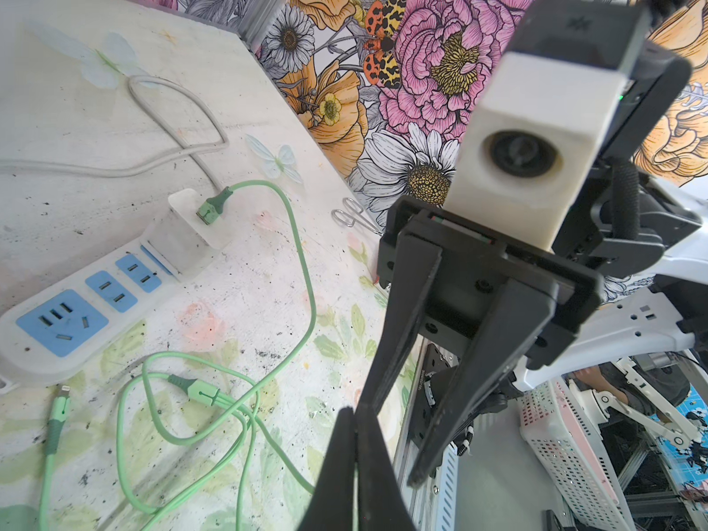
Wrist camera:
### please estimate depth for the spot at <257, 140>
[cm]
51.5

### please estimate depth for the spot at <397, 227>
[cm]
15.8

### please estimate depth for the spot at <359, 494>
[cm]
6.5

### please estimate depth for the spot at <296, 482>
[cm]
29.3

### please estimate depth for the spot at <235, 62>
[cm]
58.2

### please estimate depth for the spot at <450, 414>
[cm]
11.0

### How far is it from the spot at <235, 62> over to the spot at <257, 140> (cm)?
19.4

